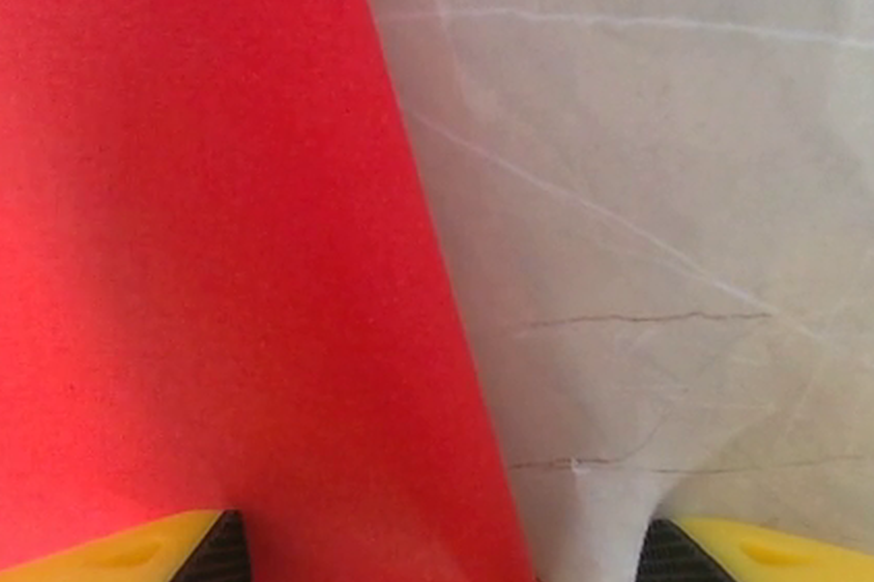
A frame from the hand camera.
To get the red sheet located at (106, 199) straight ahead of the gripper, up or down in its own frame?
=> up
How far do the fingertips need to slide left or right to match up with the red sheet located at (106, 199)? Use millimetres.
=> left: 38
